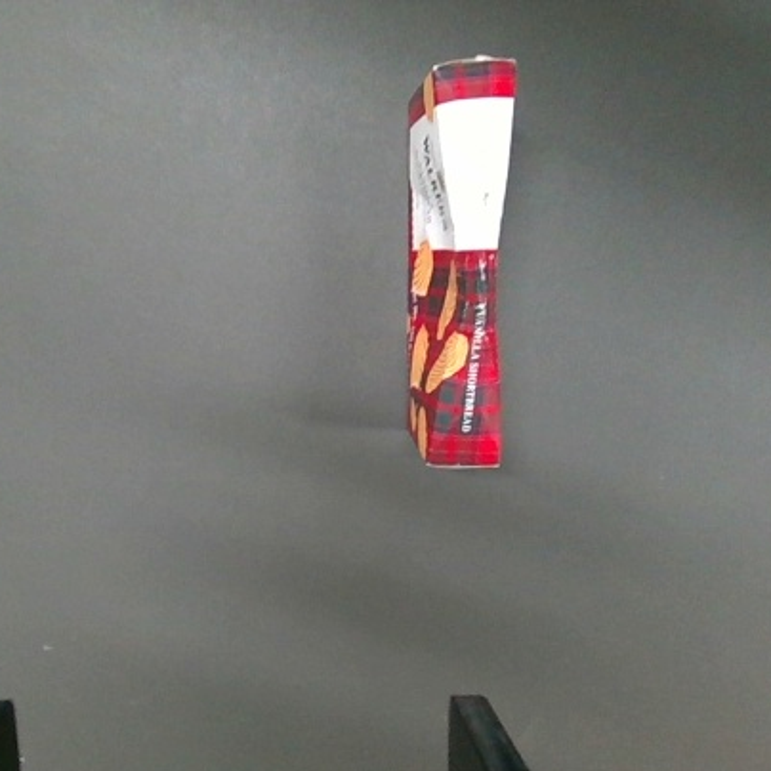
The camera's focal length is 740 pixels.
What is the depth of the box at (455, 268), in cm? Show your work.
True size: about 21.0 cm
Endpoints: (447, 467), (464, 60)
Apparent size = sqrt((464 - 447)^2 + (467 - 60)^2) = 407 px
Distance from the camera = focal length * true size / apparent size = 740 * 21.0 / 407 = 38.2 cm
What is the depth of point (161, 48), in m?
0.468
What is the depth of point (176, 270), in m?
0.506
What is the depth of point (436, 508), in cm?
53.8
